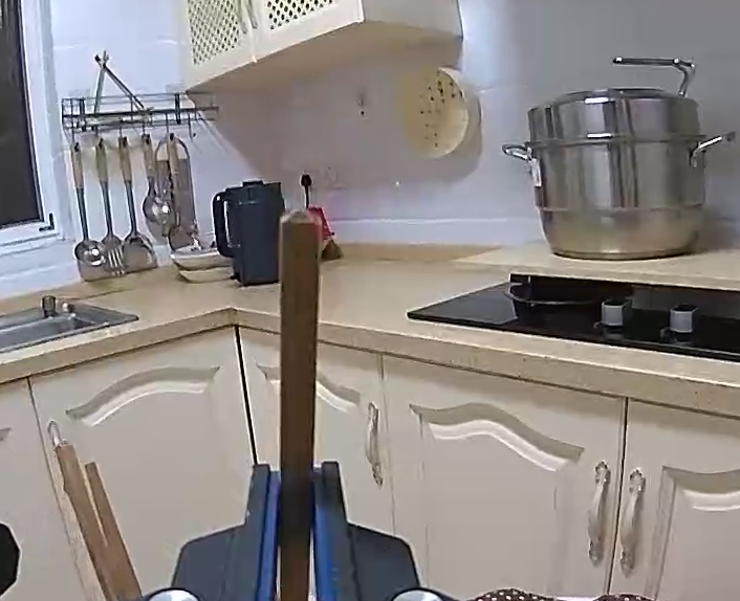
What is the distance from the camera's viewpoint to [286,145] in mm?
1928

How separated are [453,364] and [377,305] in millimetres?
299

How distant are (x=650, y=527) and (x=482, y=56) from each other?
107.4cm

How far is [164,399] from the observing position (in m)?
1.159

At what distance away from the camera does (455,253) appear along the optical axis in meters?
1.509

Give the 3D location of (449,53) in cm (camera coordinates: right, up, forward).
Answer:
(19.4, 57.4, 143.2)

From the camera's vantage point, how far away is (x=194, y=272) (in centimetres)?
163.7

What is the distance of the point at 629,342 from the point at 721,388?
0.157m

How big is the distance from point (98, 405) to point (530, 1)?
118.5 centimetres

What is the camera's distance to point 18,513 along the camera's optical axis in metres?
0.957

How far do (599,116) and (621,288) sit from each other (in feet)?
0.793

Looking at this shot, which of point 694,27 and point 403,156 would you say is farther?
point 403,156

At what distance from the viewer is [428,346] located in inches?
34.81

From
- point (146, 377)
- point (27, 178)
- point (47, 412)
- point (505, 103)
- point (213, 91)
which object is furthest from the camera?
point (213, 91)

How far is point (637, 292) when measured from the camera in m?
0.818

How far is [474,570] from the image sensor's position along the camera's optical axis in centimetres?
90.4

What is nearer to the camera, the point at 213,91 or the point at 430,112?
the point at 430,112

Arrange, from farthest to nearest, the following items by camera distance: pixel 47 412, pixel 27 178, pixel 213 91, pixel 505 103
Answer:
pixel 213 91
pixel 27 178
pixel 505 103
pixel 47 412

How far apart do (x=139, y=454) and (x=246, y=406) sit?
246 mm

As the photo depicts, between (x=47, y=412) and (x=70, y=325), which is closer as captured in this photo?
(x=47, y=412)

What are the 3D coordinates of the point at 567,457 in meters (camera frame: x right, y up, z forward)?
(0.245, -0.188, 0.752)

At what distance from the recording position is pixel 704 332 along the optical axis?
72.6cm

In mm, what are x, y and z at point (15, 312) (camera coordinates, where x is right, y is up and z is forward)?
(-863, -25, 1415)
